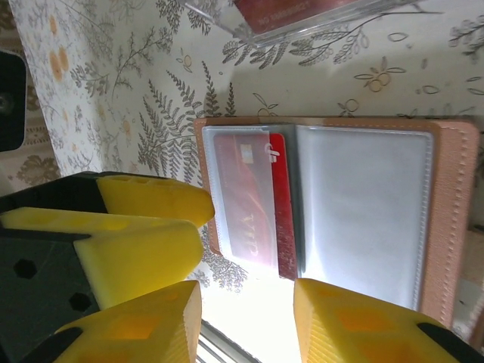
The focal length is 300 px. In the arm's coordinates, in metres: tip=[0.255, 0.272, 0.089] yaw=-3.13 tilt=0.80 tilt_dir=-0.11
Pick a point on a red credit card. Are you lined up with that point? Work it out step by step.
Red credit card: pixel (266, 15)
Spot straight below the gripper: (346, 224)
Offset right in the image ≈ -0.044 m
Offset up in the image ≈ 0.090 m
Image right, in the arm's axes = (cos(yaw), sin(yaw)) = (cos(-3.13), sin(-3.13)) = (-1.000, -0.012)
Image up, in the arm's axes = (-sin(yaw), cos(yaw)) = (0.012, -1.000)
Move = offset right × image right + offset up × image up = -0.044 × (-1.000, -0.012) + 0.090 × (0.012, -1.000) = (0.045, -0.089) m
Target = tip + move = (0.255, 0.272) + (0.045, -0.089) = (0.300, 0.183) m
Distance to move = √(0.045² + (-0.089)²) = 0.100 m
Lined up (within 0.02 m)? 0.100 ≥ 0.02, so no
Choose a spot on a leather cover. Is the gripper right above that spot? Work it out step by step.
Leather cover: pixel (456, 138)
Spot straight below the gripper: (346, 224)
Offset right in the image ≈ 0.035 m
Offset up in the image ≈ 0.045 m
Image right, in the arm's axes = (cos(yaw), sin(yaw)) = (cos(-3.13), sin(-3.13)) = (-1.000, -0.012)
Image up, in the arm's axes = (-sin(yaw), cos(yaw)) = (0.012, -1.000)
Move = offset right × image right + offset up × image up = 0.035 × (-1.000, -0.012) + 0.045 × (0.012, -1.000) = (-0.034, -0.045) m
Target = tip + move = (0.255, 0.272) + (-0.034, -0.045) = (0.221, 0.227) m
Distance to move = √((-0.034)² + (-0.045)²) = 0.056 m
Lined up (within 0.02 m)? 0.056 ≥ 0.02, so no
